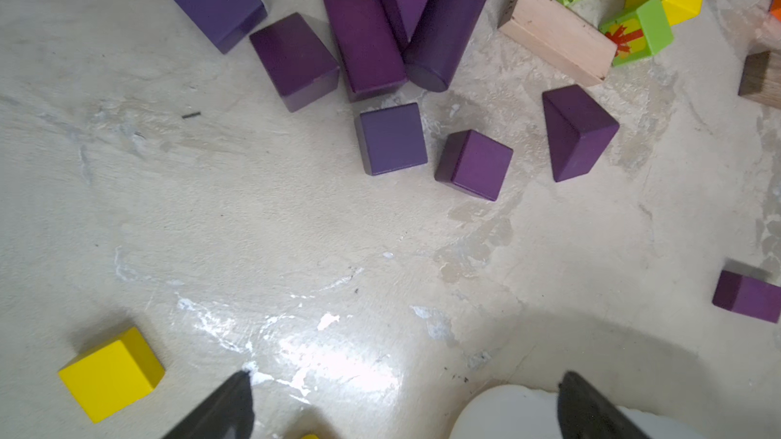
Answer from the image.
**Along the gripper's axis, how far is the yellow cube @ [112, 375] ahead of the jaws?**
1.7 in

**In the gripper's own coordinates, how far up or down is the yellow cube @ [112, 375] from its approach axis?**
down by 2.1 in

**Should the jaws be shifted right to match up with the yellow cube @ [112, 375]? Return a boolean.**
false

